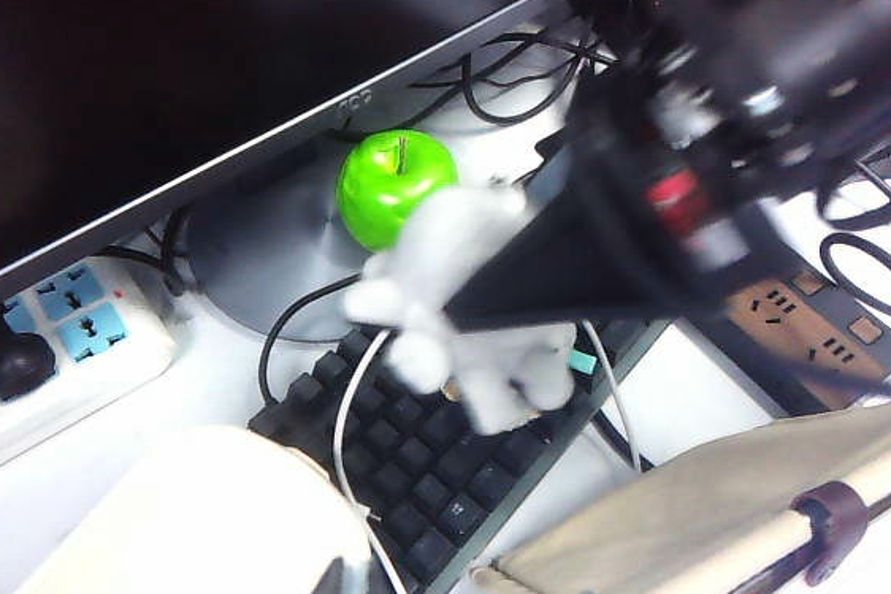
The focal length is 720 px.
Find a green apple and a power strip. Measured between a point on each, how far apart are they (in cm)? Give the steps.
Green apple: at (395, 168), depth ≈ 45.0 cm
Power strip: at (91, 312), depth ≈ 44.0 cm
Offset across the image ≈ 20.6 cm
Depth offset = 45.0 - 44.0 = 1.0 cm
Straight-line distance = sqrt(offset across the image^2 + depth offset^2) = sqrt(20.6^2 + 1.0^2) = 20.6 cm
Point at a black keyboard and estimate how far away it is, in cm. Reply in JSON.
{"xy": [439, 485], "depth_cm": 36.7}
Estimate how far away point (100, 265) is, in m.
0.47
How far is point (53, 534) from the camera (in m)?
0.39
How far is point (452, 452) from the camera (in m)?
0.38
